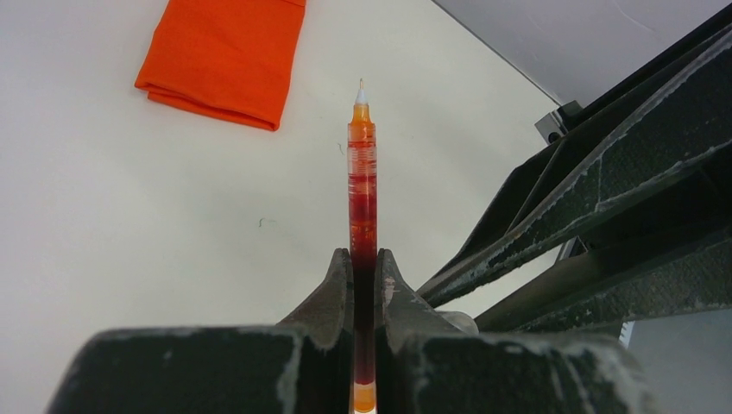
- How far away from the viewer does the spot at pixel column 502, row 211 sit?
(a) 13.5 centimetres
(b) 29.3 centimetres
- a
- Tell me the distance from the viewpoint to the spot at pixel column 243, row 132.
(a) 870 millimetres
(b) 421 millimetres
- b
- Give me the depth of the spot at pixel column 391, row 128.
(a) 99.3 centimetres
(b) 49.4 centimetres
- b
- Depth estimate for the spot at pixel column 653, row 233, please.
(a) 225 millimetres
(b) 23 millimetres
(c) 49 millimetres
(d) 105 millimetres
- d
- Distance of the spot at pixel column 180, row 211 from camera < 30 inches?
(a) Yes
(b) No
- a
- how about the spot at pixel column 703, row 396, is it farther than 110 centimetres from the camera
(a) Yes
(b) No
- b
